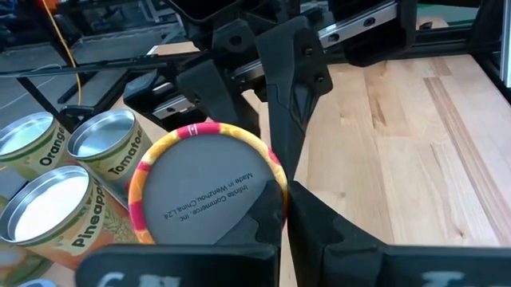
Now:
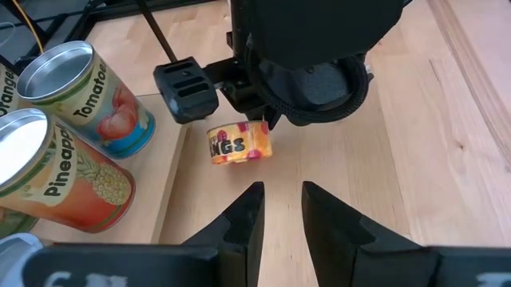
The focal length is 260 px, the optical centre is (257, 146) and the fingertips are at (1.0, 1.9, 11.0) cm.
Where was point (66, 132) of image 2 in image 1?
[101, 189]
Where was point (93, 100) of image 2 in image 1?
[126, 160]
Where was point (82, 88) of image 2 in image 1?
[120, 151]
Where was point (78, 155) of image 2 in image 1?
[106, 210]
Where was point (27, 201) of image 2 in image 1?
[56, 250]
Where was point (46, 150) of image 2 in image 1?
[83, 205]
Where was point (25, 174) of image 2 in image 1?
[62, 227]
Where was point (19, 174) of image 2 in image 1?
[58, 226]
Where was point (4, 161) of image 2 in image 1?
[46, 211]
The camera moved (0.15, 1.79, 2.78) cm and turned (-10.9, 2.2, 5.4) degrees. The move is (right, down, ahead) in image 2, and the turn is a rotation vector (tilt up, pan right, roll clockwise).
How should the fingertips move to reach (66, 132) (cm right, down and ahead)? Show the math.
Same point in image 1: (101, 189)
Lens distortion: small
With the camera's turn undone = (101, 189) rotated by (10.9, -2.2, -5.4) degrees = (93, 155)
Disparity in x = 93 − 66 = 27 px
Pixels from centre = 93 − 257 = -164 px
Depth = (focal length × move right − pixels from centre × move ahead) ÷ disparity = (260 × 0.15 − (-164) × 2.78) ÷ 27 = (39 − (-455.92)) ÷ 27 = 494.92 ÷ 27 = 18.3 cm
Right of the camera ≈ -13.7 cm
Down from the camera ≈ -1.0 cm
From the fingertips = (right, down, depth) − fingertips = (-13.7, -1.0, 18.3) − (1.0, 1.9, 11.0) = (-14.7, -2.9, 7.3) cm
Between the fingers? no
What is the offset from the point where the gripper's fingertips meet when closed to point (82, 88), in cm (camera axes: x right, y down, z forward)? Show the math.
Same point in image 1: (120, 151)
Lens distortion: small
With the camera's turn undone = (120, 151) rotated by (10.9, -2.2, -5.4) degrees = (104, 115)
Disparity in y = 115 − 88 = 27 px
Pixels from centre = 115 − 146 = -31 px
Depth = (focal length × move down − pixels from centre × move ahead) ÷ disparity = (260 × 1.79 − (-31) × 2.78) ÷ 27 = (465.4 − (-86.18)) ÷ 27 = 551.58 ÷ 27 = 20.4 cm
Right of the camera ≈ -14.0 cm
Down from the camera ≈ -4.6 cm
From the fingertips = (right, down, depth) − fingertips = (-14.0, -4.6, 20.4) − (1.0, 1.9, 11.0) = (-15.0, -6.5, 9.4) cm
Between the fingers? no
